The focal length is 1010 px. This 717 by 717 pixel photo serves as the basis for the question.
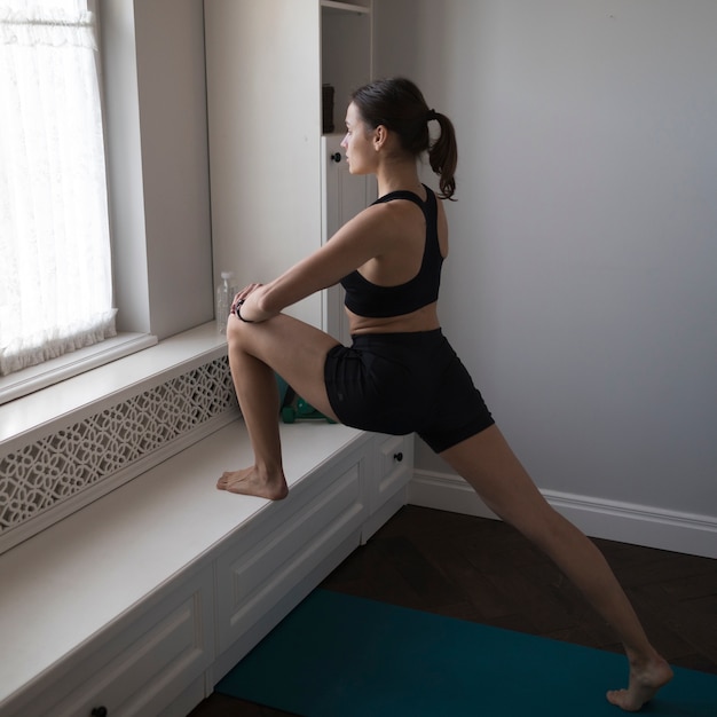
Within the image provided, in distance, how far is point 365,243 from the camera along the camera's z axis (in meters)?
2.24

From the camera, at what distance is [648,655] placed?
2.52 m

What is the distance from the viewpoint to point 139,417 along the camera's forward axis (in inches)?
112

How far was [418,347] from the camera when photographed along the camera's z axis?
2389mm

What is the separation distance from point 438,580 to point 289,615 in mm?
521

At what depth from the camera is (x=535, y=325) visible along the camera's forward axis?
3.53 meters

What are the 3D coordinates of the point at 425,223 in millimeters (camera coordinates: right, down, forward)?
(155, -312, 2336)

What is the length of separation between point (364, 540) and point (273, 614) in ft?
2.09

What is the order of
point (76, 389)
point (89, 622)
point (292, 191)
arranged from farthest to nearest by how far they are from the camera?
point (292, 191) > point (76, 389) > point (89, 622)

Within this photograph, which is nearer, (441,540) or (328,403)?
(328,403)

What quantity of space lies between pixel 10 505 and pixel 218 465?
2.25ft

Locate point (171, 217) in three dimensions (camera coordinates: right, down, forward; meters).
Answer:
(-0.60, -0.45, 3.22)

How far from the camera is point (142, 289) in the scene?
3154 millimetres

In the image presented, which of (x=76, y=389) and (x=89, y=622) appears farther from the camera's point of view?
(x=76, y=389)

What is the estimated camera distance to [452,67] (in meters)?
3.44

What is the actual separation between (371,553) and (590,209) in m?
1.37

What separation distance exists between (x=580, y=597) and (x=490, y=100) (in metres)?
1.66

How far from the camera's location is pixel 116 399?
2.71 m

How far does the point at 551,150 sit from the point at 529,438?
1018mm

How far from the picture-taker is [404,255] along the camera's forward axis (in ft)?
7.55

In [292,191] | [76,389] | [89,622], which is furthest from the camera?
[292,191]

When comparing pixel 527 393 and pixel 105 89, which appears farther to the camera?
pixel 527 393

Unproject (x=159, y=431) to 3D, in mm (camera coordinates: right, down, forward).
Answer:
(-581, 213, 2947)
